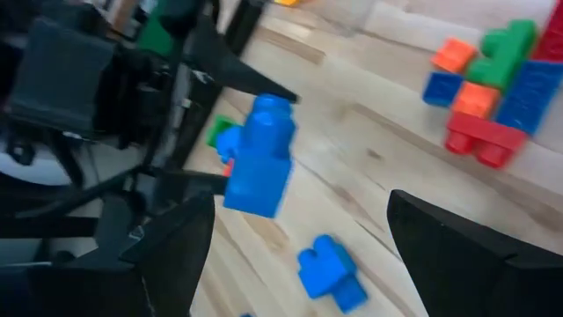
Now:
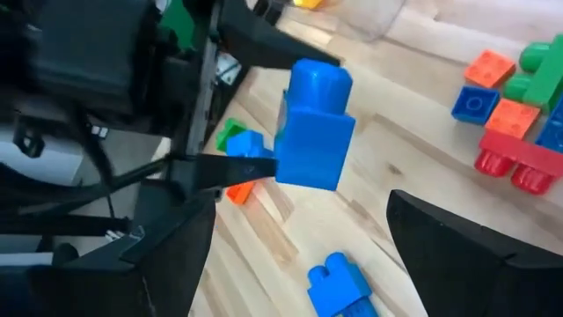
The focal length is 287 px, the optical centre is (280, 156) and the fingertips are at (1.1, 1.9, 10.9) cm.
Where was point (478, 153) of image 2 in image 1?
[446, 134]
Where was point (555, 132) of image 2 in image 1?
[512, 110]
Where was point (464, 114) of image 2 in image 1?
[432, 99]
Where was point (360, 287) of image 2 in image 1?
[346, 265]
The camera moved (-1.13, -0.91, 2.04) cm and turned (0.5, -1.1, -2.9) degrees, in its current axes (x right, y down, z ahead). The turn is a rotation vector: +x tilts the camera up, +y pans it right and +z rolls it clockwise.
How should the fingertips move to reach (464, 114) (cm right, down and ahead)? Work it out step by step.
In image 1: (432, 99)
Lens distortion: small
Corrected for the turn = (432, 99) rotated by (-0.5, 1.1, 2.9) degrees = (442, 109)
Shift in x = 442 - 464 = -22 px
Pixels from centre = 442 - 280 = 162 px
Depth = (focal length * move right - pixels from centre * move ahead) / shift = (287 * (-1.13) - 162 * 2.04) / (-22) = (-324.31 - 330.48) / (-22) = -654.79 / (-22) = 29.8 cm
Right of the camera ~ 19.4 cm
Down from the camera ~ -4.3 cm
Offset = (right, down, depth) - fingertips = (19.4, -4.3, 29.8) - (1.1, 1.9, 10.9) = (18.3, -6.2, 18.9) cm
Would the fingertips close on that exact spot? no
